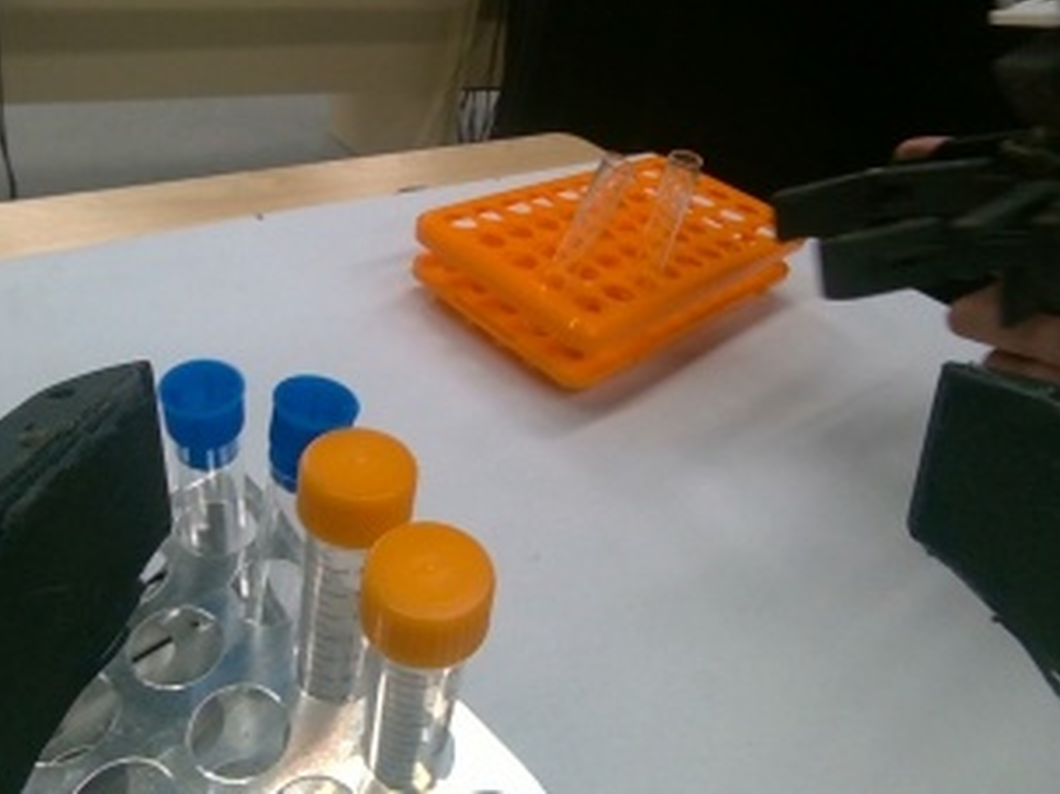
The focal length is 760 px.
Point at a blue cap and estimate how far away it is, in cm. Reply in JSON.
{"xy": [204, 386], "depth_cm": 14.9}
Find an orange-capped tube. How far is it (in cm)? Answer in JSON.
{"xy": [428, 571], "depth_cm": 11.4}
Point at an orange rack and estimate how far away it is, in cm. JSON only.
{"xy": [585, 313], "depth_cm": 34.9}
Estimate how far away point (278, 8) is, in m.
1.573
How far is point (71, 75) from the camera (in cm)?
142.1
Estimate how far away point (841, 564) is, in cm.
31.7
